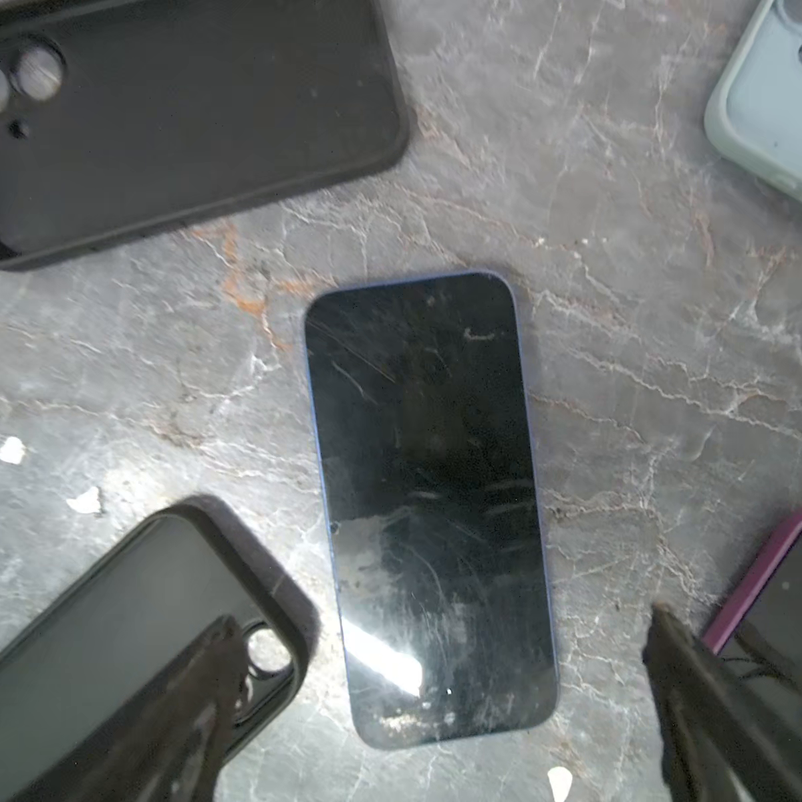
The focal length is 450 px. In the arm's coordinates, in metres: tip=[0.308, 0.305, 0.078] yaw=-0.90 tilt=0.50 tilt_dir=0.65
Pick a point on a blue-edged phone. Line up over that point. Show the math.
Blue-edged phone: at (428, 500)
Going straight down, the gripper lands at: (434, 550)
Error right in the picture ~ -0.001 m
Error up in the picture ~ 0.016 m
Picture right, in the arm's axes = (cos(yaw), sin(yaw)) = (cos(-0.90), sin(-0.90)) = (0.622, -0.783)
Picture up, in the arm's axes = (-sin(yaw), cos(yaw)) = (0.783, 0.622)
Move = error right * picture right + error up * picture up = -0.001 * (0.622, -0.783) + 0.016 * (0.783, 0.622) = (0.012, 0.011) m
Goal = tip + move = (0.308, 0.305) + (0.012, 0.011) = (0.320, 0.316) m
Length of the move = sqrt(0.012**2 + 0.011**2) = 0.016 m
Lined up already (within 0.02 m)? 0.016 < 0.02, so yes
